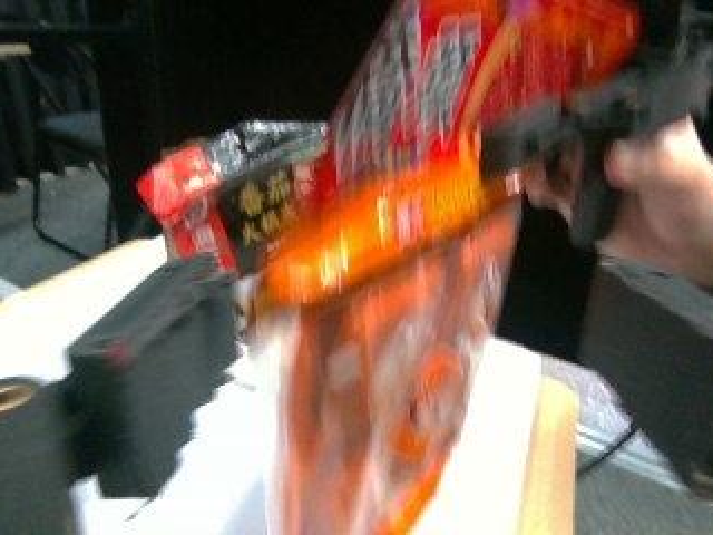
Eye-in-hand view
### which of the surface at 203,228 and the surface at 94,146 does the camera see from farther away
Probably the surface at 94,146.

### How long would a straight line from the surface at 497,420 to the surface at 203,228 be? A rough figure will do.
Approximately 12 in.

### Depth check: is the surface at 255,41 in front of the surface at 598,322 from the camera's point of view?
no

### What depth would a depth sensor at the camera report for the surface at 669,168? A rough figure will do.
Estimated at 9 in.

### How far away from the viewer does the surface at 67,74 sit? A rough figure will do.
It's about 57 in away.

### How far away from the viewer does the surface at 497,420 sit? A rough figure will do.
It's 17 in away.

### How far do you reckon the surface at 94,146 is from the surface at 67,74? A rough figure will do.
The distance is about 8 in.

